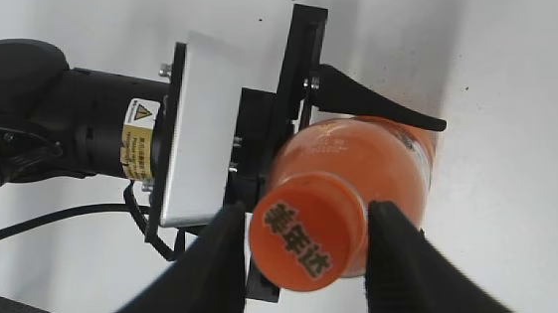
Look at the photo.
Q1. how far left-right is the yellow warning sticker located at (138, 111) relative to the hand
(Unit: m) Count right as positive.
A1. -0.081

Q2. How far ahead of your fingertips is the yellow warning sticker located at (138, 111), counting only the way the gripper faces (m)?
A2. 0.130

Q3. How far the fingers are from the orange cap located at (306, 231) (m)?
A3. 0.005

